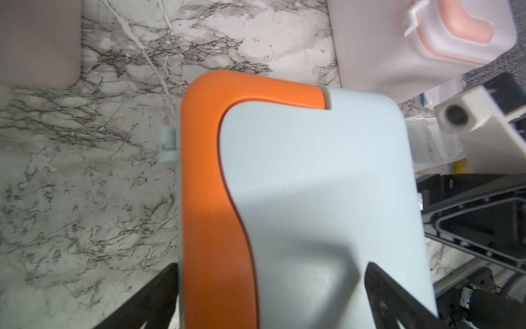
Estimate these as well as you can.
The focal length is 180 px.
Query: Give the sideways, vertical and forward/back distances from the fingertips to the orange handle located at [210, 185]. Report lengths in mm.
Result: left by 26 millimeters, then up by 44 millimeters, then forward by 8 millimeters
